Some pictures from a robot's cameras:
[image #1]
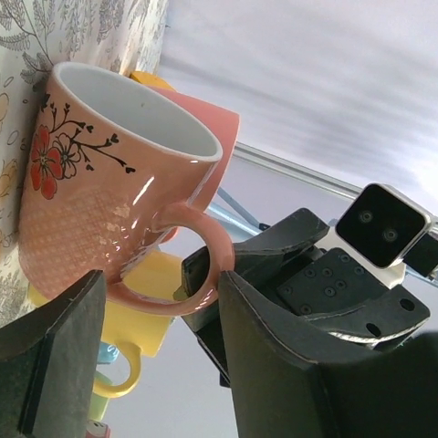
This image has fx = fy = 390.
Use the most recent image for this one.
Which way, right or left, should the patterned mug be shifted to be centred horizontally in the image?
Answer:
right
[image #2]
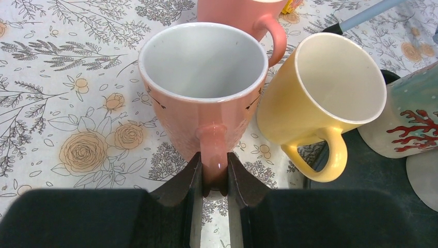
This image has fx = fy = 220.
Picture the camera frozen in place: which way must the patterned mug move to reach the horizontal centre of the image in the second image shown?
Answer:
left
